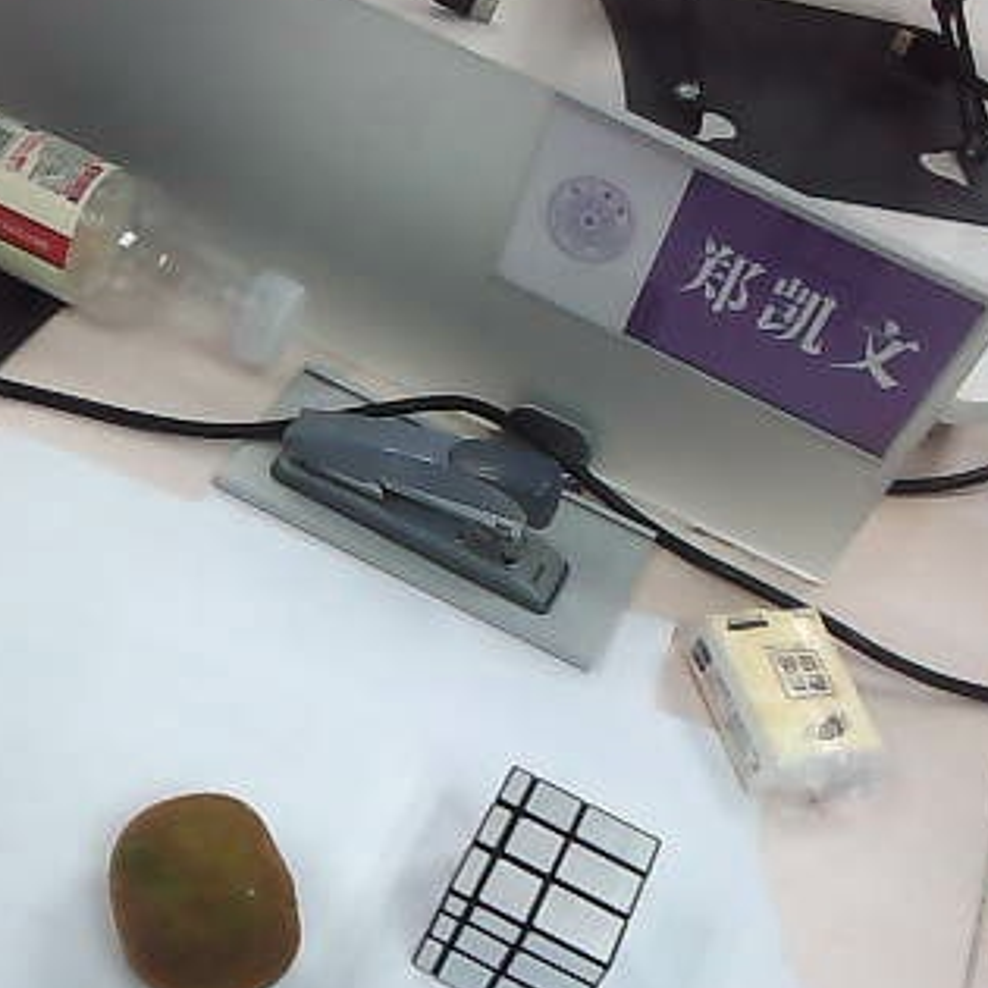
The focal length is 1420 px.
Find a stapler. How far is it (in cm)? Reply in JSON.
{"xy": [465, 500], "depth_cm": 59.1}
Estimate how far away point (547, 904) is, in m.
0.463
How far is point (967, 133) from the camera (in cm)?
80.3
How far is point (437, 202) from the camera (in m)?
0.599
